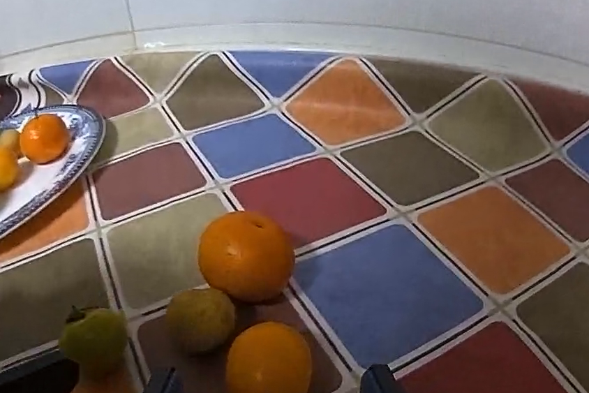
- What's the actual width across the large orange @ [248, 258]?
- 4.2 centimeters
- How far does the large orange @ [248, 258] lie from the point of view of this shot?
- 17.3 centimeters
- What's the camera's distance to the small greenish fruit @ [92, 337]?
- 15.8 centimeters
